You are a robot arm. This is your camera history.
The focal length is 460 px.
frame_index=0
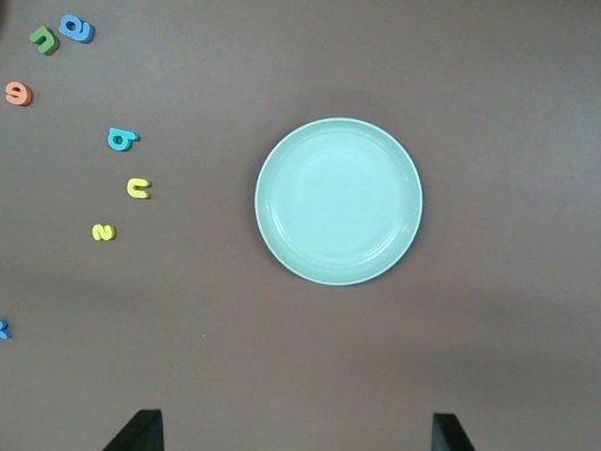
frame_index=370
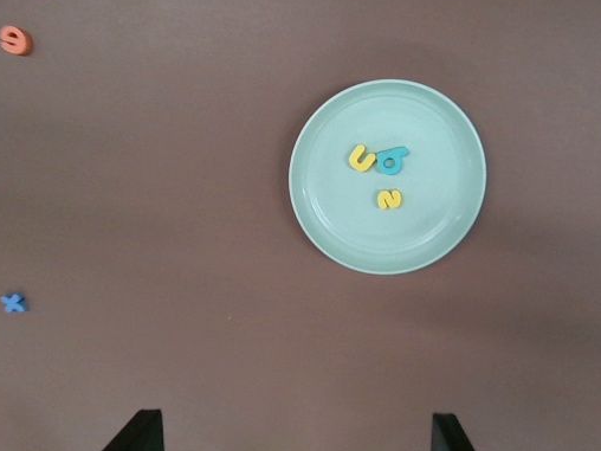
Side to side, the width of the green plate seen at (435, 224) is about 20.0 centimetres.
